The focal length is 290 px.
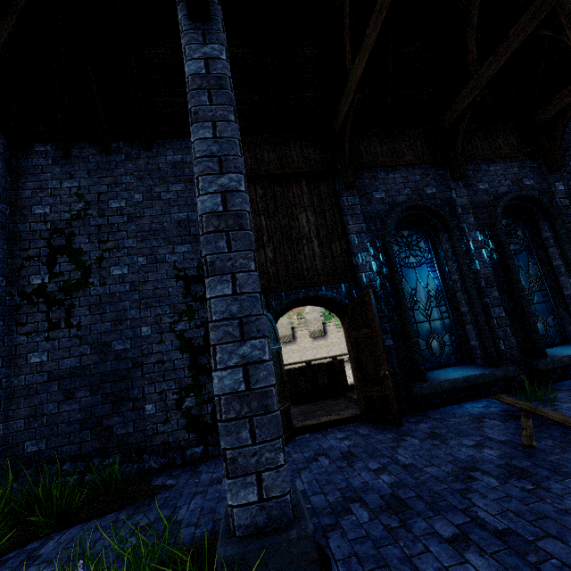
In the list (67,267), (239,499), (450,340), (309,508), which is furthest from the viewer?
(450,340)

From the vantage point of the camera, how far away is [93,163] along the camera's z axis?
21.3 feet

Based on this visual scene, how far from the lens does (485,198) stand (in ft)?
24.9

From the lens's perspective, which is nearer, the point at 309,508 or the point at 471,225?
the point at 309,508

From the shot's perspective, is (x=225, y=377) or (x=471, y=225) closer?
(x=225, y=377)

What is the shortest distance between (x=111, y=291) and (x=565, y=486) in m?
7.30

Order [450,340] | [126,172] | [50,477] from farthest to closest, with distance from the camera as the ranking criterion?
[450,340] → [126,172] → [50,477]

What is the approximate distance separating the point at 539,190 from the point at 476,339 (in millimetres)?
4836

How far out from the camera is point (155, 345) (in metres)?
5.75

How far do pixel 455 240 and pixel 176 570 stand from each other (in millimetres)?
7585

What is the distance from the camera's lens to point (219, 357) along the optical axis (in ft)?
7.66

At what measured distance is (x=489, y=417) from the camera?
5.12m

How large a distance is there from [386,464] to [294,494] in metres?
2.02

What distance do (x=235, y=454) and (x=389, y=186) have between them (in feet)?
23.2

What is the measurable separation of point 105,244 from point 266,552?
6.17 metres

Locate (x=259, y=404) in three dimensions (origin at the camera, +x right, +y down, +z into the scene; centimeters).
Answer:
(-21, 95, 227)

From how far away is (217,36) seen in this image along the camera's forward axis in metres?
3.11

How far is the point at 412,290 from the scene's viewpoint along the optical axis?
714 cm

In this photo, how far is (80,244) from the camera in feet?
19.8

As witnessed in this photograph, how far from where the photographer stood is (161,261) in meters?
6.16

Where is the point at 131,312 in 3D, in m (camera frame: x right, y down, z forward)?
(-3.15, 0.56, 5.84)

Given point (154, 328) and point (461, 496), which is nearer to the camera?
point (461, 496)

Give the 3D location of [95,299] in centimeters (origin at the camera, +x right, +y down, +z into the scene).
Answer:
(-388, 28, 581)
